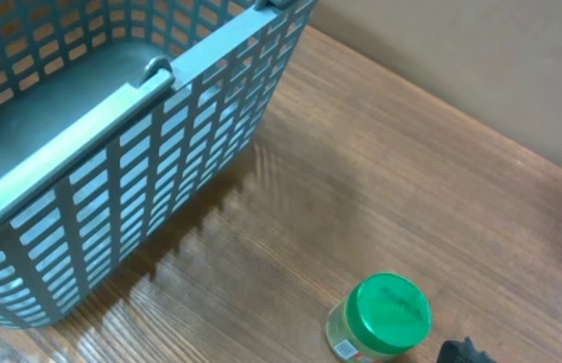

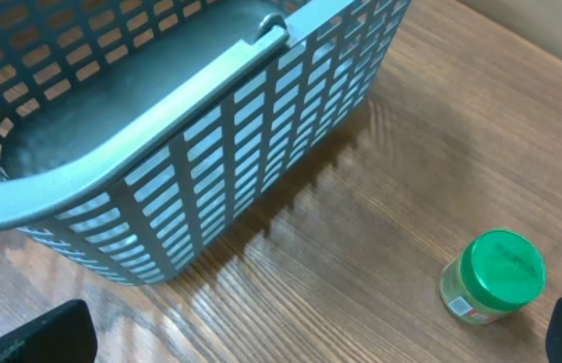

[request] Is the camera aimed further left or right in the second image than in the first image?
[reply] Left
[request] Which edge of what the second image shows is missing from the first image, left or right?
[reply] Left
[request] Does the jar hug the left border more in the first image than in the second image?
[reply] Yes
